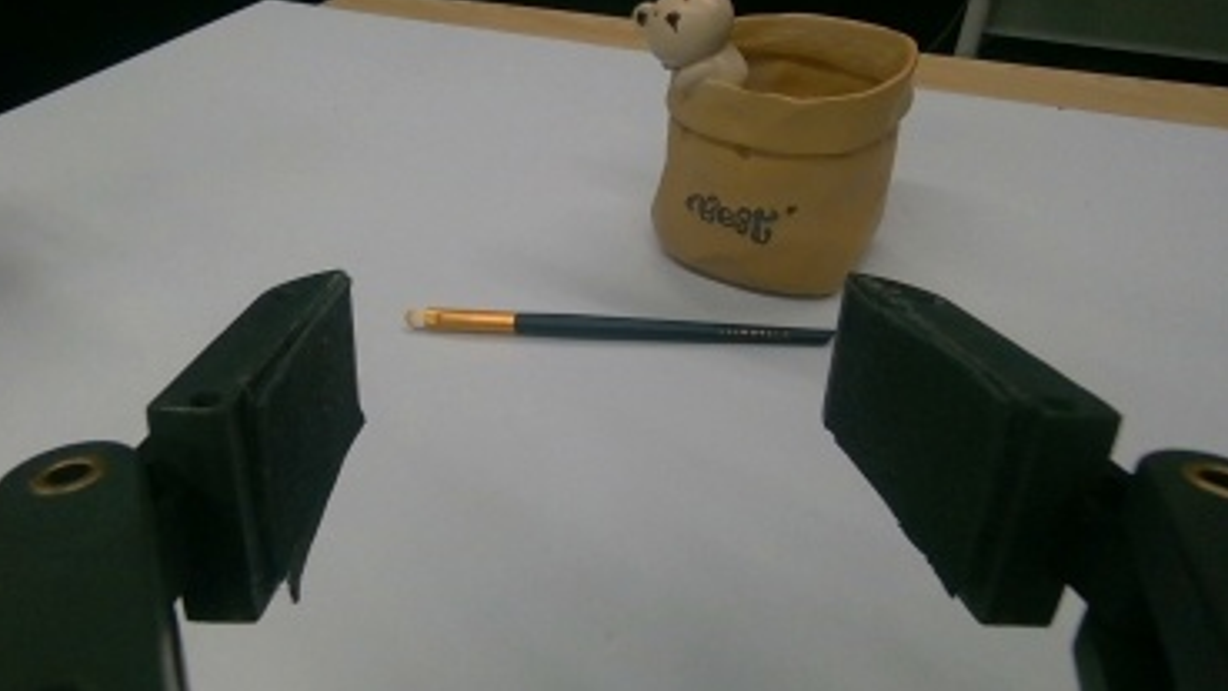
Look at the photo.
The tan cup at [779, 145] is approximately 3 inches in width.
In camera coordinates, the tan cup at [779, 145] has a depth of 9 inches.
